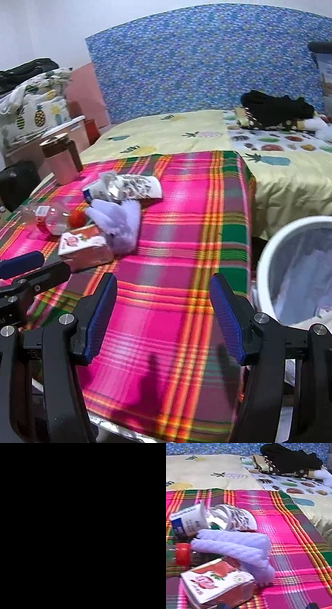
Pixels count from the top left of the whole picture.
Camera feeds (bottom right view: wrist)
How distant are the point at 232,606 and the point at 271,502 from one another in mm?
336

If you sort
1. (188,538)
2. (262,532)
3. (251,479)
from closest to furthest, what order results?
(188,538) < (262,532) < (251,479)

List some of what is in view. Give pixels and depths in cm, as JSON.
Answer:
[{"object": "pink juice carton", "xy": [217, 586], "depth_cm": 18.3}, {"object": "crumpled wrapper", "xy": [214, 521], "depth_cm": 28.3}]

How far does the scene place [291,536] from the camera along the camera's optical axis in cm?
34.5

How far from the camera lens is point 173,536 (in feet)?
1.015

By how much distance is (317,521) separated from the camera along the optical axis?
62.4cm

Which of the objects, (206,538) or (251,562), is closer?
(251,562)

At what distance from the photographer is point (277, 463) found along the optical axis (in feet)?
3.599

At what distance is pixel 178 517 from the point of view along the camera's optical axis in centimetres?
27.7

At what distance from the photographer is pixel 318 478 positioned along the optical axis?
3.696 ft

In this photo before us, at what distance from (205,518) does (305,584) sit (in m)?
0.183

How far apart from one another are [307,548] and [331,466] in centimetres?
134.2

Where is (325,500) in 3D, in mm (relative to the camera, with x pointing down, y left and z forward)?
(-128, -354, 799)

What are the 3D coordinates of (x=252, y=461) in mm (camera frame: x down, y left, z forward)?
(-485, -16, 1304)

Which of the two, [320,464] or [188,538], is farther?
[320,464]

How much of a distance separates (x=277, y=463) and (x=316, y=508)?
0.526 m

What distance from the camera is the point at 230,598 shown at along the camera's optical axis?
186 mm

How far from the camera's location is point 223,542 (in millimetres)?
225
